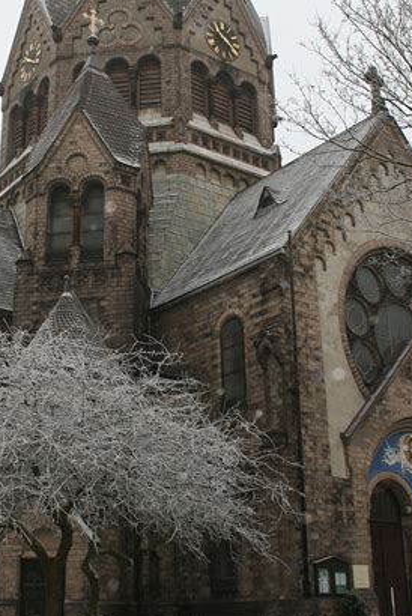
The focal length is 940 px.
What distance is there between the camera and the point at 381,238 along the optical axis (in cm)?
2472

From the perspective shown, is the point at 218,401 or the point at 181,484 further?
the point at 218,401

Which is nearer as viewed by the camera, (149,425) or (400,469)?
(149,425)

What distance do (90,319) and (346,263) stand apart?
6.55 metres

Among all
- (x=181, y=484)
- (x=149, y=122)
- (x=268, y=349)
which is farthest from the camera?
(x=149, y=122)

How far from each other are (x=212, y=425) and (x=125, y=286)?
314 inches

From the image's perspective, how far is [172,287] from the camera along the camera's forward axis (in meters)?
26.8

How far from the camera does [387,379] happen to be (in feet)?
74.4

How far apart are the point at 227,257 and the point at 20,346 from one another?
8.83 m

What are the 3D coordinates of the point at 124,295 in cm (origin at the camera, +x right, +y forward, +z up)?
(-217, 2476, 34)

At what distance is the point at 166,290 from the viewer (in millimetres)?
26912

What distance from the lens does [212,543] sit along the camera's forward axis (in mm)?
22111

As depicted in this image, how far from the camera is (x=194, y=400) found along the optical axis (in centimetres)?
2049

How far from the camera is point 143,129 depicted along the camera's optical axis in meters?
29.6

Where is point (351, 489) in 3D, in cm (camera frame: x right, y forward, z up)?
(319, 2103, -397)

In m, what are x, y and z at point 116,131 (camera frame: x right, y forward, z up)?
(-2.67, 27.66, 5.28)

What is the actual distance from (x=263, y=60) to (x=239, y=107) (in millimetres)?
2851

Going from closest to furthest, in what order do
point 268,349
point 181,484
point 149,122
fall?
1. point 181,484
2. point 268,349
3. point 149,122

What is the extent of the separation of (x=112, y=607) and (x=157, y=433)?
25.2ft

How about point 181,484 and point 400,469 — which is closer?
point 181,484

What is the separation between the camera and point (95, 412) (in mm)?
14441

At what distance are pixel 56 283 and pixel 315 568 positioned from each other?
34.2 feet

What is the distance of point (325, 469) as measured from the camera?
20.7m
